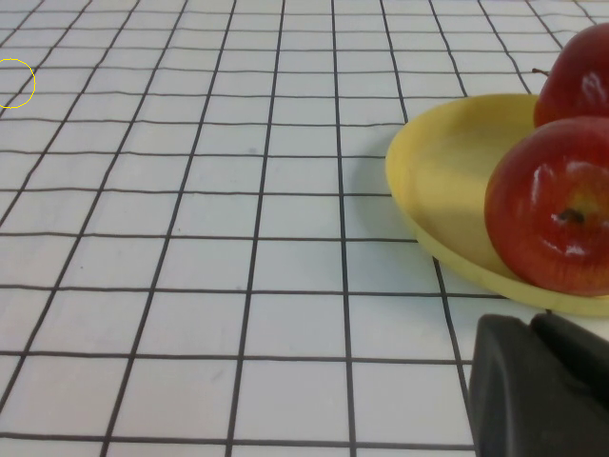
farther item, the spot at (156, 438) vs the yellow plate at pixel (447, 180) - the yellow plate at pixel (447, 180)
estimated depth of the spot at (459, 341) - 26.3cm
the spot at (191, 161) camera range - 37.6cm
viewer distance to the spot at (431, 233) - 31.5cm
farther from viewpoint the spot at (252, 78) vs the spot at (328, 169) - the spot at (252, 78)
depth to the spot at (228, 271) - 30.1cm
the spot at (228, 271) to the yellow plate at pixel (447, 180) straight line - 14.7cm
